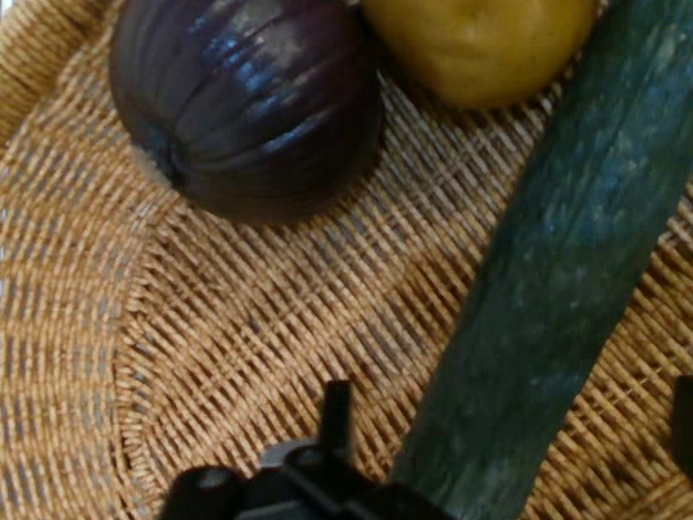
distance from camera to the cucumber at x=571, y=247:
19.0 centimetres.
depth order pixel x=95, y=67 vs the onion at x=250, y=85 - farther:
Pixel x=95, y=67.
measured distance the onion at x=250, y=85 to the fruit at x=480, y=22:
6.0 centimetres.
pixel x=0, y=430 depth:
27.5 centimetres.
straight-line distance the cucumber at x=571, y=247 to pixel x=0, y=430:
20.5 centimetres.
pixel x=266, y=299 depth value:
27.4 centimetres.
